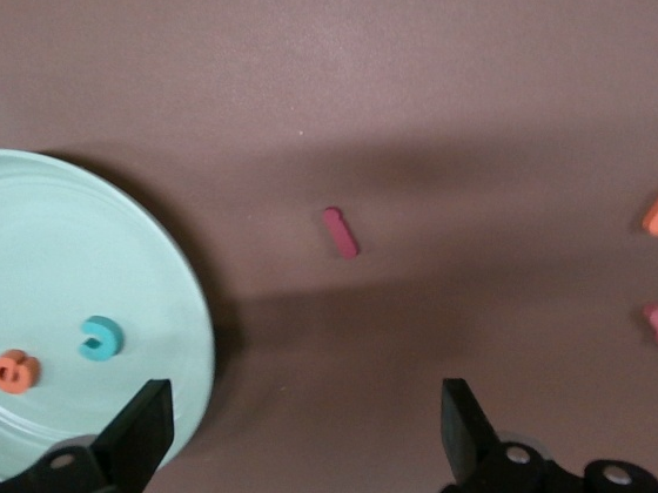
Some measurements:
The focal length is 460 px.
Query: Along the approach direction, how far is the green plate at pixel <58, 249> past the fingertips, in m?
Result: 0.083 metres.
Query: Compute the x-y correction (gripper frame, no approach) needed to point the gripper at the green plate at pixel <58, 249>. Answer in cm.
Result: 14.1 centimetres to the left; 3.7 centimetres up.
